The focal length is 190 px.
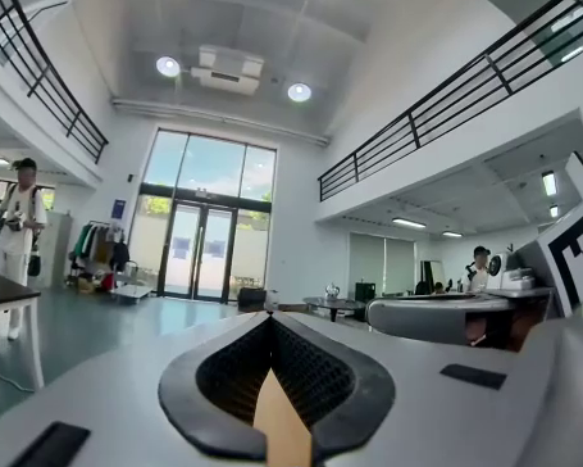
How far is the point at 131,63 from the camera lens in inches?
96.64

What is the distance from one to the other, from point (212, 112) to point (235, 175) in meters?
1.53

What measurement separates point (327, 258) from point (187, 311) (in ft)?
10.49

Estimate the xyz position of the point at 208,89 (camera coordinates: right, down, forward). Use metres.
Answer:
(-1.875, -3.375, 3.559)

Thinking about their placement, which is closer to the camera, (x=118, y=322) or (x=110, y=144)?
(x=118, y=322)

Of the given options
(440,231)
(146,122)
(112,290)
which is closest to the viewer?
(112,290)

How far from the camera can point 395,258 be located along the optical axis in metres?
5.49

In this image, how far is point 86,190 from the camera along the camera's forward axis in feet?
8.72

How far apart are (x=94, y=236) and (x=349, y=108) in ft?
19.05

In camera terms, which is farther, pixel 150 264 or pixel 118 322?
pixel 150 264

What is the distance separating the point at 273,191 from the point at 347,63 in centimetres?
330.9

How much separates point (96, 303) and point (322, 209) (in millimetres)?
4628

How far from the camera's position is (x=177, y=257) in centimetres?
365.4

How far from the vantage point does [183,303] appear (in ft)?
10.96

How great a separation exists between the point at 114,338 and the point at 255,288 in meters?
2.92

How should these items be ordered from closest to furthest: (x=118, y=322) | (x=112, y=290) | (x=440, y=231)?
(x=118, y=322), (x=112, y=290), (x=440, y=231)

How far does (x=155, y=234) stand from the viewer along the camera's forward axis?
3.50m

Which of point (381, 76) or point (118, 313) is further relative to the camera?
point (381, 76)

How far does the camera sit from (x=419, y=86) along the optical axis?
217.0 cm

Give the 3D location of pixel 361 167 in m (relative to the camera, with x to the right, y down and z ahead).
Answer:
(1.376, -1.248, 3.544)

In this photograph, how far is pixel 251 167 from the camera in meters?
4.43

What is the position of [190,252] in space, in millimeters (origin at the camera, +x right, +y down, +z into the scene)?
(-2129, 422, 3769)

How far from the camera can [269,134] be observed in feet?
14.76
